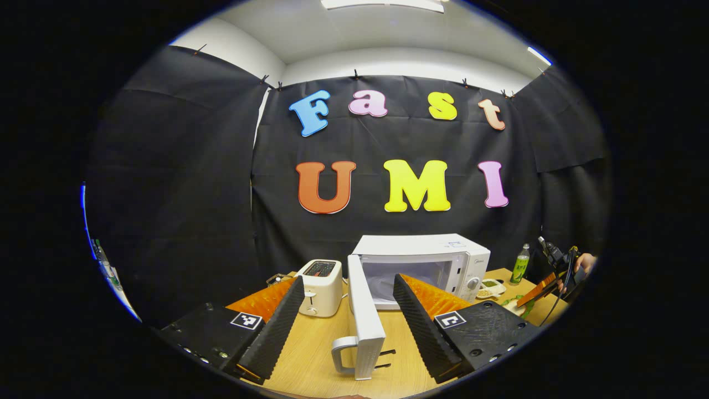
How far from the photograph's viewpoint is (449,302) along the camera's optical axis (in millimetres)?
85

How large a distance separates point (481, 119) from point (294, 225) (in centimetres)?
128.0

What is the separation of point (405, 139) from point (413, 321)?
904 millimetres

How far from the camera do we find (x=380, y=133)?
0.84m

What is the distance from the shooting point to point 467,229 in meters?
0.75

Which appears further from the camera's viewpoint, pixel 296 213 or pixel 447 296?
pixel 296 213

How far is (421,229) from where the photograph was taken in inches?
31.50

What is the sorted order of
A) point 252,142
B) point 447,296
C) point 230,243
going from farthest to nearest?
point 252,142 > point 230,243 > point 447,296

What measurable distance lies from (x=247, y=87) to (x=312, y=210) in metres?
0.91

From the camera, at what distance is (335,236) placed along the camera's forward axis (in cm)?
83.0

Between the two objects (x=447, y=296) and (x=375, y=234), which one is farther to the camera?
(x=375, y=234)

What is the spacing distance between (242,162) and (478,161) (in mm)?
1227

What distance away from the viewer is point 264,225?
83.6 centimetres

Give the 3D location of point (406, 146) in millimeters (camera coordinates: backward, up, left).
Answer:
(-833, 323, -270)

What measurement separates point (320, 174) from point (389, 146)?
1.257 ft

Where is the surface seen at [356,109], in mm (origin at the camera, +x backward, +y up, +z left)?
(-860, 586, -21)

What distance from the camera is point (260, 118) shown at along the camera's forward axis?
836 millimetres

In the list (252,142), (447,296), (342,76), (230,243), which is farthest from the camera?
(342,76)

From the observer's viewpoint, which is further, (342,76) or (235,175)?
(342,76)

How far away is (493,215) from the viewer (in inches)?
28.54

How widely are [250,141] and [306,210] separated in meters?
0.52

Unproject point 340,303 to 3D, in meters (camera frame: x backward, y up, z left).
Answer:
(-0.501, -0.384, 0.043)

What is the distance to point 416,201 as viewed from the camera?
81.6cm
